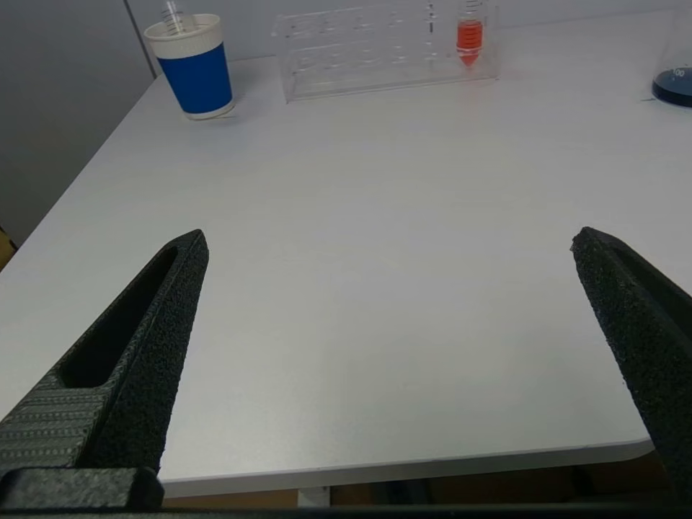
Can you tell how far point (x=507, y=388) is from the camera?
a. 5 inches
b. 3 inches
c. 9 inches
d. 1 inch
c
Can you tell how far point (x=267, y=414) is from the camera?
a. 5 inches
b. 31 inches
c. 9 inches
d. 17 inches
c
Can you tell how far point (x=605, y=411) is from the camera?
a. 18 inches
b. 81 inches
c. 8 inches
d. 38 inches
c
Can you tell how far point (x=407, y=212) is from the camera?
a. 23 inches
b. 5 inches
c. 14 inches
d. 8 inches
c
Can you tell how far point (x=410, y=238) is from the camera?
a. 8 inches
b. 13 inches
b
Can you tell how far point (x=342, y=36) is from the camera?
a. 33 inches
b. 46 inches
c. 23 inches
c
